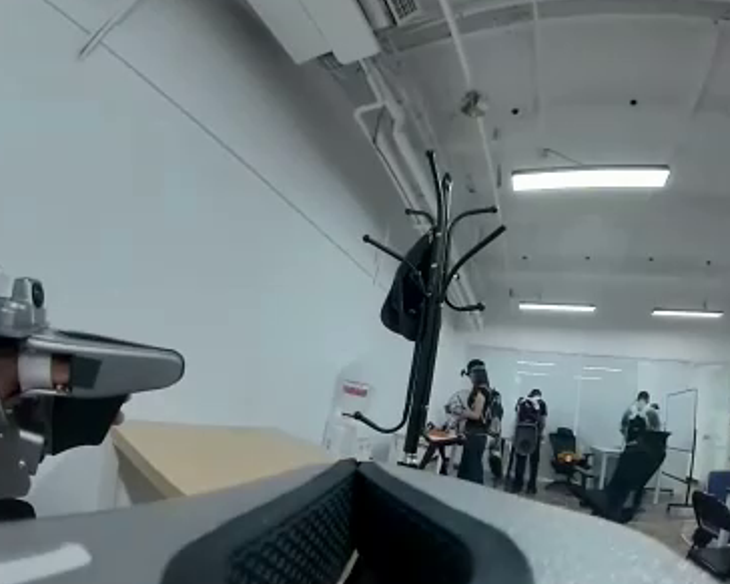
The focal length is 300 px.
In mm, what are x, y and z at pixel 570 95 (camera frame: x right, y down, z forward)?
(1685, -1634, 2005)

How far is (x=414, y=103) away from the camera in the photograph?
2.033 meters

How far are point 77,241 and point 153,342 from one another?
51.0cm

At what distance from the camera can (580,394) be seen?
14.060ft

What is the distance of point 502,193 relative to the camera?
339.6cm

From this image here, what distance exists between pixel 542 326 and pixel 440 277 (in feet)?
17.228

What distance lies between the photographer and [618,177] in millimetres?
1739

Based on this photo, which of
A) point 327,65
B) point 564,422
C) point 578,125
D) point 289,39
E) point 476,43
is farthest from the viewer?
point 564,422

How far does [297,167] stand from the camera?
74.70 inches

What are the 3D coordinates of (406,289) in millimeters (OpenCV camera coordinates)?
(103, -6, 754)

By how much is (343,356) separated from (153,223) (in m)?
1.700

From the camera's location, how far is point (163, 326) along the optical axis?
1164 mm

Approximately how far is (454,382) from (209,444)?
17.394 ft

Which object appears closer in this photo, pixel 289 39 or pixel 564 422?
pixel 289 39

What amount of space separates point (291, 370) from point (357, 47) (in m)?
1.965

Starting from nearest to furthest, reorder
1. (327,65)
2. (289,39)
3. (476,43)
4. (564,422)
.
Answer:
(289,39)
(327,65)
(476,43)
(564,422)

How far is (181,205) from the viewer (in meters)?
1.229

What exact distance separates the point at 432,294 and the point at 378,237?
222.7 cm

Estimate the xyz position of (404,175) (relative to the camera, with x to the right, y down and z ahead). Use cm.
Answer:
(31.1, -92.4, 233.1)

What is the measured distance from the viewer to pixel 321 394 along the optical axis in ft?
7.103

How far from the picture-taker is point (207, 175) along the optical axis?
4.387ft

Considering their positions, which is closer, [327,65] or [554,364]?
[327,65]
